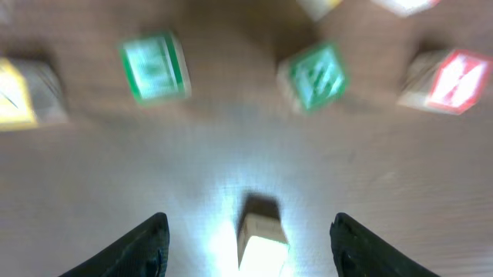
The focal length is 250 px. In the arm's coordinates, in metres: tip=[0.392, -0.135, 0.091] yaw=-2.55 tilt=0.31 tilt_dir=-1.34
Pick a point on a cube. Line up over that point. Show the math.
Cube: at (151, 54)
Spot straight below the gripper: (233, 162)
Error right in the image ≈ -0.047 m
Error up in the image ≈ 0.072 m
Image right, in the arm's axes = (cos(yaw), sin(yaw)) = (cos(-2.55), sin(-2.55)) = (-0.830, -0.558)
Image up, in the arm's axes = (-sin(yaw), cos(yaw)) = (0.558, -0.830)
Move = error right × image right + error up × image up = -0.047 × (-0.830, -0.558) + 0.072 × (0.558, -0.830) = (0.079, -0.034) m
Goal = tip + move = (0.392, -0.135) + (0.079, -0.034) = (0.471, -0.169) m
Length of the move = √(0.079² + (-0.034)²) = 0.086 m
Lined up before the move (within 0.02 m)? 0.086 ≥ 0.02, so no
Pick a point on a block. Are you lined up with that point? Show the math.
Block: at (447, 72)
Spot straight below the gripper: (233, 162)
Error right in the image ≈ 0.136 m
Error up in the image ≈ 0.066 m
Image right, in the arm's axes = (cos(yaw), sin(yaw)) = (cos(-2.55), sin(-2.55)) = (-0.830, -0.558)
Image up, in the arm's axes = (-sin(yaw), cos(yaw)) = (0.558, -0.830)
Move = error right × image right + error up × image up = 0.136 × (-0.830, -0.558) + 0.066 × (0.558, -0.830) = (-0.076, -0.131) m
Goal = tip + move = (0.392, -0.135) + (-0.076, -0.131) = (0.316, -0.266) m
Length of the move = √((-0.076)² + (-0.131)²) = 0.151 m
Lined up (within 0.02 m)? 0.151 ≥ 0.02, so no
